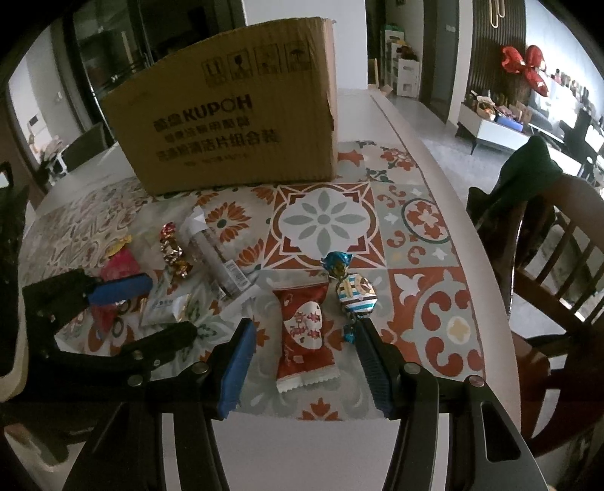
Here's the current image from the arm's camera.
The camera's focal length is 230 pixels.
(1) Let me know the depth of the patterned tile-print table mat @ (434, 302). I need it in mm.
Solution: 138 millimetres
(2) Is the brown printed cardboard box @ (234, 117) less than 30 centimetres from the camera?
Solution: yes
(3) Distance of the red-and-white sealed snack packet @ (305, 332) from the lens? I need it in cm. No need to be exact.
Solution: 12 centimetres
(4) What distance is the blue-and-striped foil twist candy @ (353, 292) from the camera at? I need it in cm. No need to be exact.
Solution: 13 centimetres
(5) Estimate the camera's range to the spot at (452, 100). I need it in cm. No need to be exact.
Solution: 161 centimetres
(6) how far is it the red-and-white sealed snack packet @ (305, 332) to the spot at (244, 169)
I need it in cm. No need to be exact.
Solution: 16 centimetres
